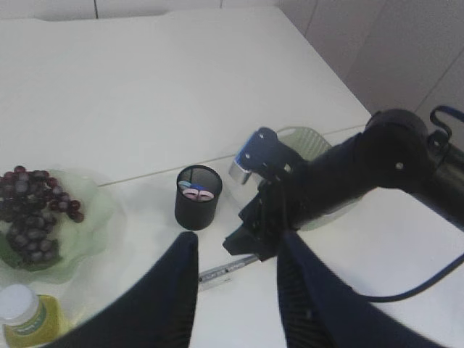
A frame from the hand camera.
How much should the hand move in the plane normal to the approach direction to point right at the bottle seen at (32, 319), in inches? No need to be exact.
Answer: left 9 inches / down 9 inches
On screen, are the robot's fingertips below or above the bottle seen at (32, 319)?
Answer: above
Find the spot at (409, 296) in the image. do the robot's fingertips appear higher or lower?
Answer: higher
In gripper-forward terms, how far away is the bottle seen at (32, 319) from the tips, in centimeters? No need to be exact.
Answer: 20 centimeters
